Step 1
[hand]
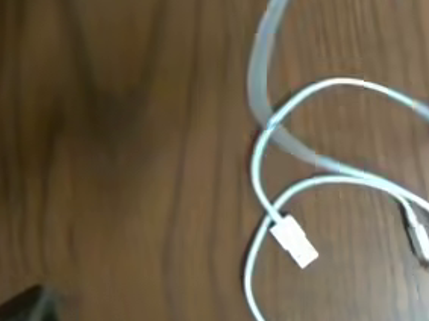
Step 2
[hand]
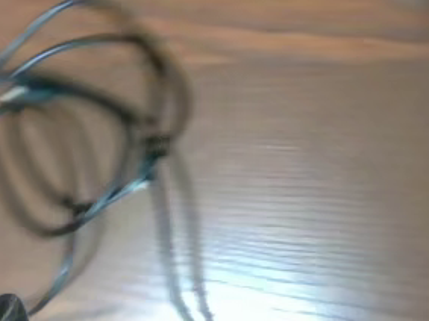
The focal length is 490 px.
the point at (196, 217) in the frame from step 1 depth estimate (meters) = 0.272
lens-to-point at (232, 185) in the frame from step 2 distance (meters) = 0.337
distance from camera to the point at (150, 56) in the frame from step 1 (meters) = 0.277
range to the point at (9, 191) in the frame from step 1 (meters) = 0.293
